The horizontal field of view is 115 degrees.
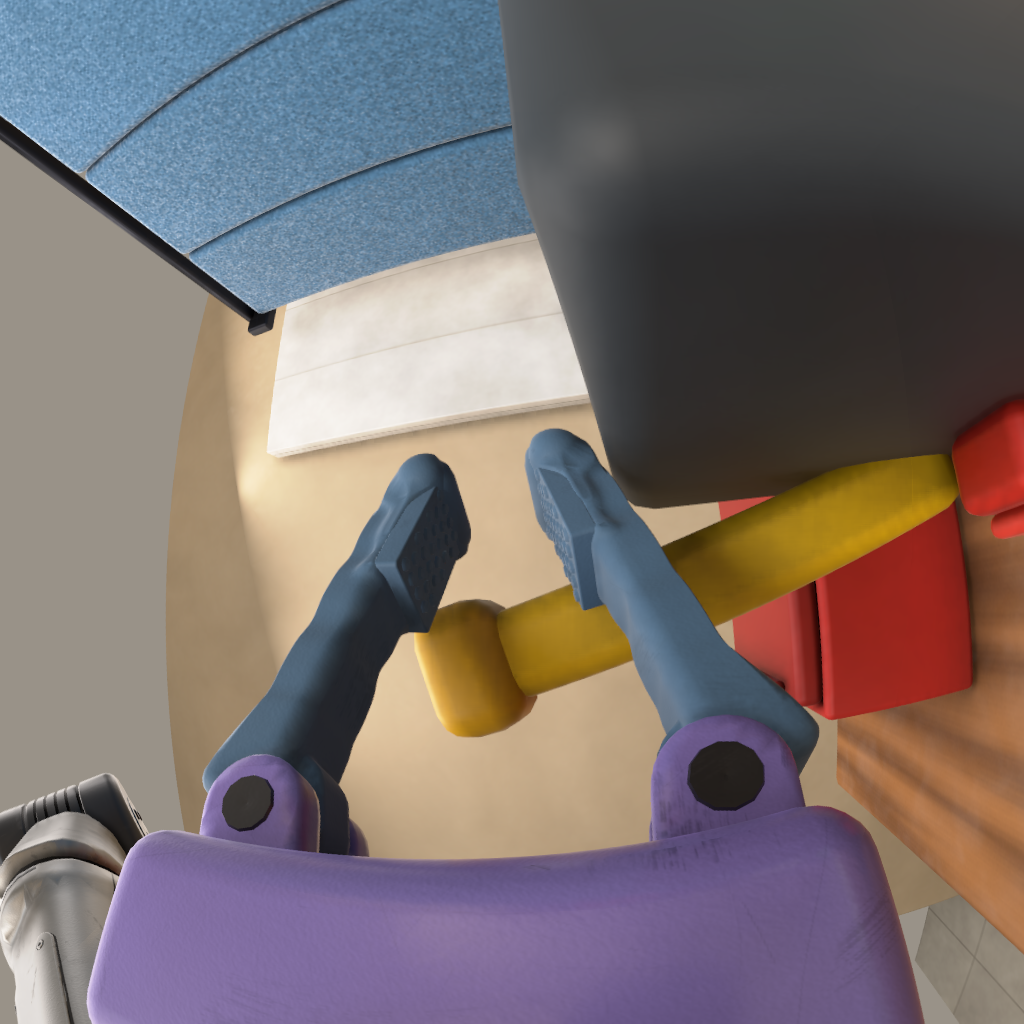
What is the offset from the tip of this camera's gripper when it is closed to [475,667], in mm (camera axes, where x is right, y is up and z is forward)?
(-5, -43, -17)

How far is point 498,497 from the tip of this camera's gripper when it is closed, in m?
1.101

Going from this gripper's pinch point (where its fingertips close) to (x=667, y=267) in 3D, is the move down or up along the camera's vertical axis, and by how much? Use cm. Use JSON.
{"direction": "up", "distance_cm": 1.7}

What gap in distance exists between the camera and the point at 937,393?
66 millimetres

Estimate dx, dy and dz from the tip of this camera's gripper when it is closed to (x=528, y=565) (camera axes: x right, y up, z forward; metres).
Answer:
(0.042, -0.131, 1.048)

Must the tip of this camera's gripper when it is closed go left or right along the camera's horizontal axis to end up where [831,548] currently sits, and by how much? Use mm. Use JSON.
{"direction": "right", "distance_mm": 81}

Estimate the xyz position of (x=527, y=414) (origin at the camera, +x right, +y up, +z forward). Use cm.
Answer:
(3.9, 24.4, 125.9)

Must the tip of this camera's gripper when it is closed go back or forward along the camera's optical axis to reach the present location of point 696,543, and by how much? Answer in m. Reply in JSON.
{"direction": "back", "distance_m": 0.019}

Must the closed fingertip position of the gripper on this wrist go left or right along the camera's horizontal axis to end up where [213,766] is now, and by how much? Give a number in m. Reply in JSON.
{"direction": "left", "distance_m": 0.045}

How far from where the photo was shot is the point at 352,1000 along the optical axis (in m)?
0.027

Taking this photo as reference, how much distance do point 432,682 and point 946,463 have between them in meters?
0.148

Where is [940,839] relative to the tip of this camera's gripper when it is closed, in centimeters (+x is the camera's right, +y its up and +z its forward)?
(27.6, -21.4, 5.7)

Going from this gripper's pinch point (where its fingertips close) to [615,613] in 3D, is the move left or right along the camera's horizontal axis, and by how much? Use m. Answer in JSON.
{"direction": "right", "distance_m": 0.024}

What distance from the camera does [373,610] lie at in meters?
0.098

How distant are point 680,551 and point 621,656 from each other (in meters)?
0.029

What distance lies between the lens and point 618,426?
8.9cm

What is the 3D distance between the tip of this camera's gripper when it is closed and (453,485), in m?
0.014

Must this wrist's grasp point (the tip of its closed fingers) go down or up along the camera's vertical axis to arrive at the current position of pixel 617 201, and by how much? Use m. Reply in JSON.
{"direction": "up", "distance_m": 0.020}

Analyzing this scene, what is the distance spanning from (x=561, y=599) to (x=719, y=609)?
3.8 centimetres

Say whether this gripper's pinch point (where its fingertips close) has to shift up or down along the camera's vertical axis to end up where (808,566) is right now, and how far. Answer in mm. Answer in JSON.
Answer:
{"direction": "down", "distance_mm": 19}
